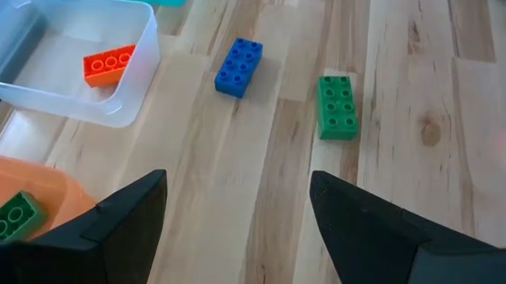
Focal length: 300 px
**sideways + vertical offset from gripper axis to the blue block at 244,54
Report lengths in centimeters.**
1.8 cm right; 2.8 cm up.

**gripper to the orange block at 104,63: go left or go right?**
Left.

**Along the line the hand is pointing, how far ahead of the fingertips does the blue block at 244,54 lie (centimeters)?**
23.0 cm.

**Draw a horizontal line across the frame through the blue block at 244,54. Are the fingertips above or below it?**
Below.

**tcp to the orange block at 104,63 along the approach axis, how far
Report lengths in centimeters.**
24.2 cm.

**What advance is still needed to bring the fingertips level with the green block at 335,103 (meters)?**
0.182 m.

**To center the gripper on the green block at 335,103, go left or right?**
Right.

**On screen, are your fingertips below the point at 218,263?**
No.

